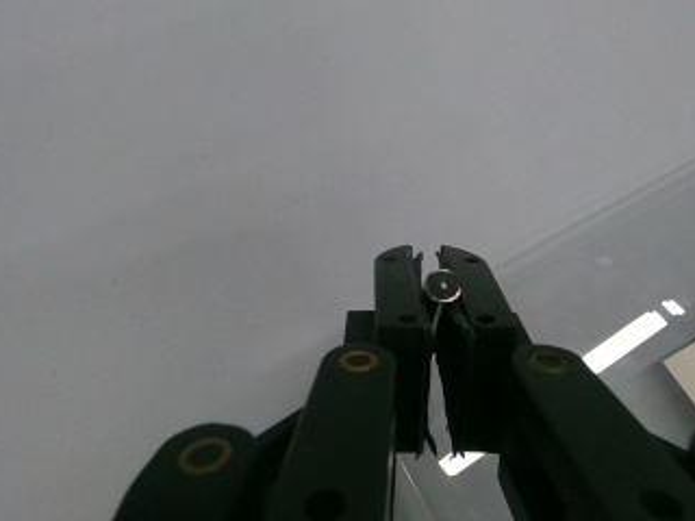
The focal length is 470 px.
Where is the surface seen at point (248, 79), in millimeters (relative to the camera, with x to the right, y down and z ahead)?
(-33, -62, 162)

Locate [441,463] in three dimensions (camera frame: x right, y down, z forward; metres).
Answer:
(0.024, 0.051, 0.116)

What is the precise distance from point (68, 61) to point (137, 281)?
0.079 metres

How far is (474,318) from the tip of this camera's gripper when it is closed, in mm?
33

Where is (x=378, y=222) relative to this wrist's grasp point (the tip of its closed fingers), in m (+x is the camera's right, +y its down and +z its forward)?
(-0.007, -0.020, 0.039)

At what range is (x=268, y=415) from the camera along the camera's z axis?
13.3 cm

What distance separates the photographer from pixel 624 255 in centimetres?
15.5

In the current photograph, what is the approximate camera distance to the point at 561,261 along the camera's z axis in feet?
0.501

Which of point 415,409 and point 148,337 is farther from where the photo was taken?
point 148,337

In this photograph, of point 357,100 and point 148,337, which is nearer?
point 148,337

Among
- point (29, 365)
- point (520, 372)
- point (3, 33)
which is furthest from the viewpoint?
point (3, 33)

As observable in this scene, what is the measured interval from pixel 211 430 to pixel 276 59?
0.138 metres

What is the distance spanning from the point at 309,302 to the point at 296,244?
19 mm

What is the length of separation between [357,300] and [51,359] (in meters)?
0.085

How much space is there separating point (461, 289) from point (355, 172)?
0.078 meters

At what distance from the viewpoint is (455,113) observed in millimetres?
165

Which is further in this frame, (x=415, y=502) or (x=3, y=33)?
(x=3, y=33)

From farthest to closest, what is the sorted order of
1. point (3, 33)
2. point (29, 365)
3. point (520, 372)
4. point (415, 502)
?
point (3, 33)
point (29, 365)
point (415, 502)
point (520, 372)

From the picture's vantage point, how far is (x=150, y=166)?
0.494 feet

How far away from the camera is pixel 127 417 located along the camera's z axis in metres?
0.130

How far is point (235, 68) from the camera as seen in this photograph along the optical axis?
0.163 m

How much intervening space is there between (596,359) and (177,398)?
0.414 ft

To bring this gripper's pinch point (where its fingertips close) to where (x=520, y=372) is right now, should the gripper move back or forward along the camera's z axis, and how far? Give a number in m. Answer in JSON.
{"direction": "back", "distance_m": 0.043}

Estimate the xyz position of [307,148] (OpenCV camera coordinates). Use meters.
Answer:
(-0.013, -0.037, 0.157)

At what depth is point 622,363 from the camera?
0.145 metres

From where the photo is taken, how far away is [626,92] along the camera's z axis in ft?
0.573

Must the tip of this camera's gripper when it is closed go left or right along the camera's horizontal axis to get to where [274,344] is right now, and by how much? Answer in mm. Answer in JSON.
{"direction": "left", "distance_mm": 38}
